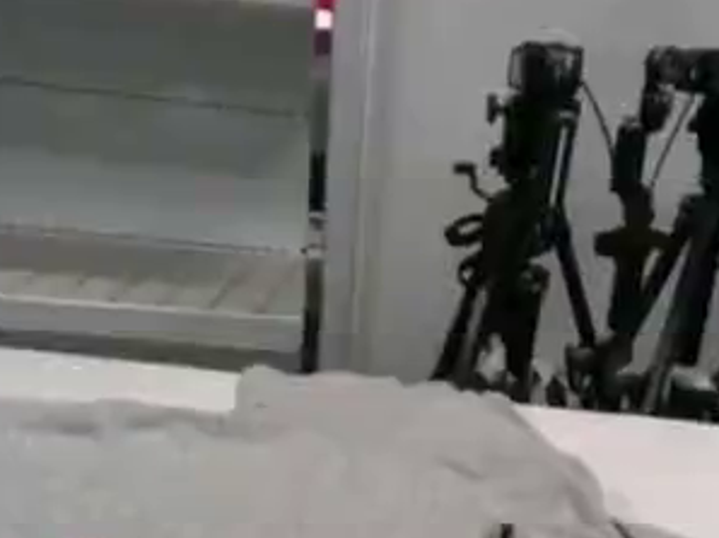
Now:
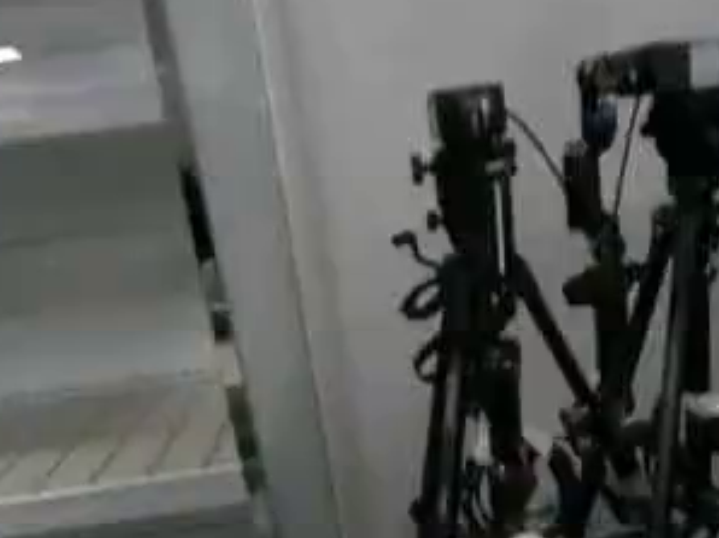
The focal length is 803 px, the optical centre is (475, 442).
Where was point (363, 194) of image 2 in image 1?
[429, 129]
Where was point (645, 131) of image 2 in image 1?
[691, 126]
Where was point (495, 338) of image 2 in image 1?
[530, 263]
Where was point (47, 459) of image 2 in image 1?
[113, 284]
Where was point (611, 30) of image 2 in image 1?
[680, 38]
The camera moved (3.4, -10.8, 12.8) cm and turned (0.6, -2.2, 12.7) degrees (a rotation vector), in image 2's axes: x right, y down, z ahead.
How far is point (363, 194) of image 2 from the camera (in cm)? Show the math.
Match in image 1: (429, 129)
Lens distortion: small
Corrected for the turn = (429, 129) rotated by (-0.6, 2.2, -12.7) degrees = (394, 154)
Parallax in y = 154 - 194 = -40 px
Pixels from centre = 154 - 442 = -288 px
Depth = (focal length · move down - pixels from centre · move ahead) / parallax = (803 · (-10.8) - (-288) · 12.8) / (-40) = (-8672.4 - (-3686.4)) / (-40) = -4986 / (-40) = 124.7 cm
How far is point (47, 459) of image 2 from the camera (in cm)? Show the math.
Match in image 1: (113, 284)
Lens distortion: small
Corrected for the turn = (113, 284) rotated by (-0.6, 2.2, -12.7) degrees = (125, 374)
Parallax in y = 374 - 459 = -85 px
Pixels from centre = 374 - 442 = -68 px
Depth = (focal length · move down - pixels from centre · move ahead) / parallax = (803 · (-10.8) - (-68) · 12.8) / (-85) = (-8672.4 - (-870.4)) / (-85) = -7802 / (-85) = 91.8 cm
